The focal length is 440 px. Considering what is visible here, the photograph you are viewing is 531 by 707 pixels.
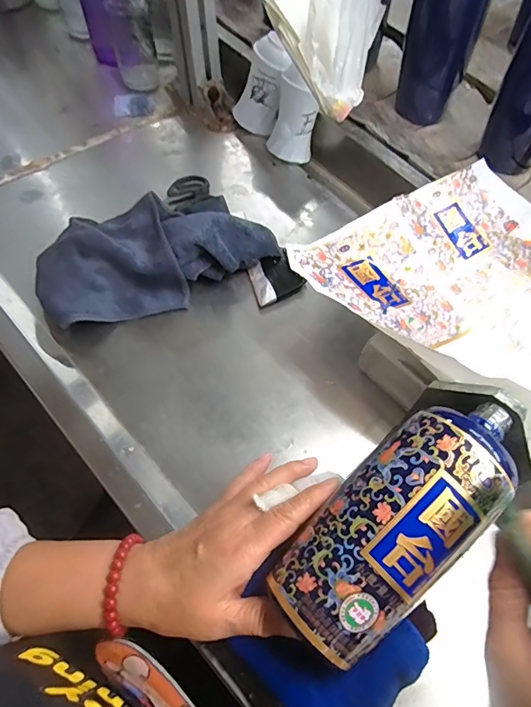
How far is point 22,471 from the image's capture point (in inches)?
39.78

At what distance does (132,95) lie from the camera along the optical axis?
0.67 metres

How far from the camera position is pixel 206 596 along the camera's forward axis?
0.25m

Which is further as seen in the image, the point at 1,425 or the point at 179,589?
the point at 1,425

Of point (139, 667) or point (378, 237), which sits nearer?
point (139, 667)

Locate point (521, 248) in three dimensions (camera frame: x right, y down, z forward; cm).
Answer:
(27.9, -11.0, 47.7)

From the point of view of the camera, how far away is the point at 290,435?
399 millimetres

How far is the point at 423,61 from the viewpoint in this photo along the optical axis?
585mm

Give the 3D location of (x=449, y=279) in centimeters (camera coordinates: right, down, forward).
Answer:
(18.7, -7.2, 44.7)

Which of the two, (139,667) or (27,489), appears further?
(27,489)

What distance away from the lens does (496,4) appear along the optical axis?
822 millimetres

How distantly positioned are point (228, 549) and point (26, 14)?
900 mm

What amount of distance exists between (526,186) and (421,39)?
0.22 m

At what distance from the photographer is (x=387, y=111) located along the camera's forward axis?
0.64 meters

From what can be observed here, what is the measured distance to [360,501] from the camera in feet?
0.81

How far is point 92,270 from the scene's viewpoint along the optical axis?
0.46 meters

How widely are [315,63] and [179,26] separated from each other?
0.32m

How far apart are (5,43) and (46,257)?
50.2 cm

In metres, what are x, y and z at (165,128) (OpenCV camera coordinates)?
(-0.130, -0.293, 0.639)

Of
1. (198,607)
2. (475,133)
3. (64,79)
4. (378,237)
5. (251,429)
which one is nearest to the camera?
(198,607)

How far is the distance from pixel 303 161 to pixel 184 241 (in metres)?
0.26

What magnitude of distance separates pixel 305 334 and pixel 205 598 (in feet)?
0.94

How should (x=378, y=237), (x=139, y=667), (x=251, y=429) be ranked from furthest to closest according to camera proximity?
(x=378, y=237), (x=251, y=429), (x=139, y=667)
